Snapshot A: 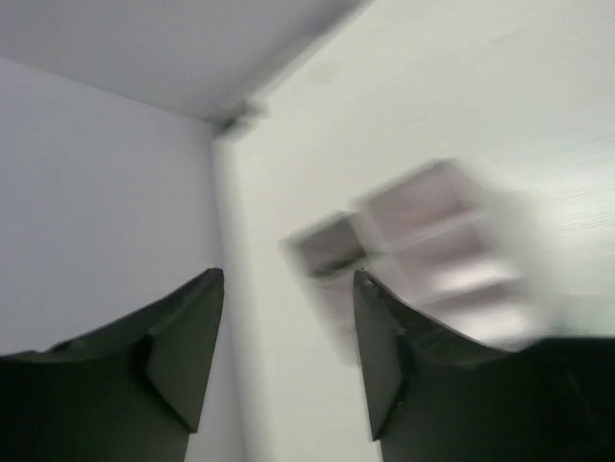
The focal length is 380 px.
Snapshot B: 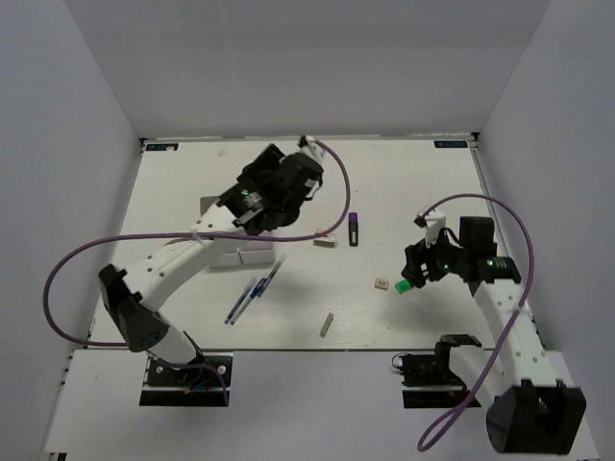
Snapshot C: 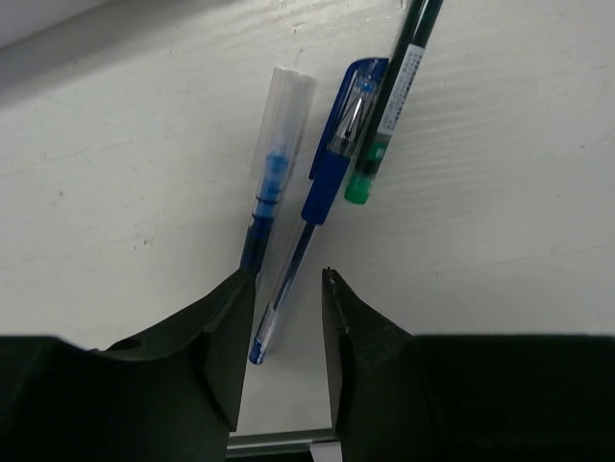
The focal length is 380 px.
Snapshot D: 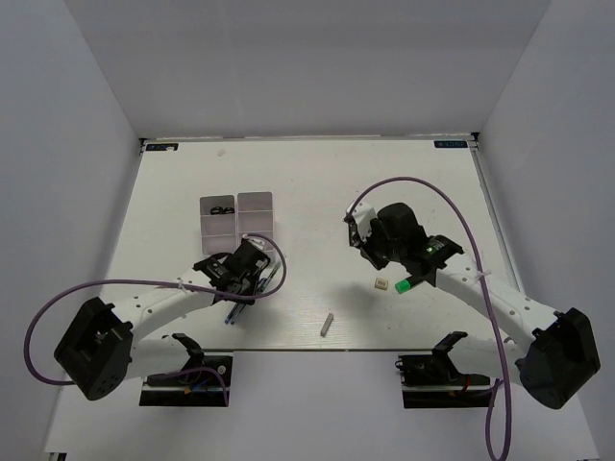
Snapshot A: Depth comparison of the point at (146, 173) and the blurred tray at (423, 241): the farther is the point at (146, 173).
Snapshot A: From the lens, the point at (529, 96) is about 14.2 inches away.
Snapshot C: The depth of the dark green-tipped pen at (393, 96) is 5.2 inches.
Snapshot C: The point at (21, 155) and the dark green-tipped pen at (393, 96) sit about 6.1 inches from each other.
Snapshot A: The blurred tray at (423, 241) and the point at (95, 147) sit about 20.8 inches from each other.
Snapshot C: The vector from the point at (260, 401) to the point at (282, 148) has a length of 5.5 inches.
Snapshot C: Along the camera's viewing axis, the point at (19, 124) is 6.0 inches out.
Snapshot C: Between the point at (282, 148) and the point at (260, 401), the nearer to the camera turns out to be the point at (282, 148).
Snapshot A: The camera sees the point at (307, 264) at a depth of 16.1 inches.
